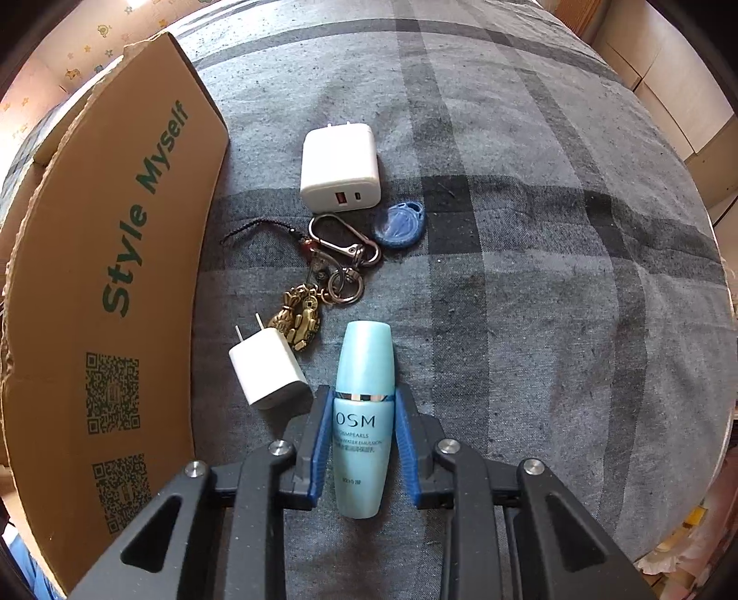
1. I want to know how far the blue fob at <398, 225> is from the camera. Roughly is fine.
approx. 14 cm
2. What distance separates the spot at <159, 259> from the camera? Roughly is fine.
approx. 11 cm
3. Please tell me whether the spot at <278, 486> or the small white plug at <270, 372> is farther from the camera.
the small white plug at <270, 372>
4. Give me the depth of the spot at <516, 325>. Roughly is fine.
approx. 13 cm
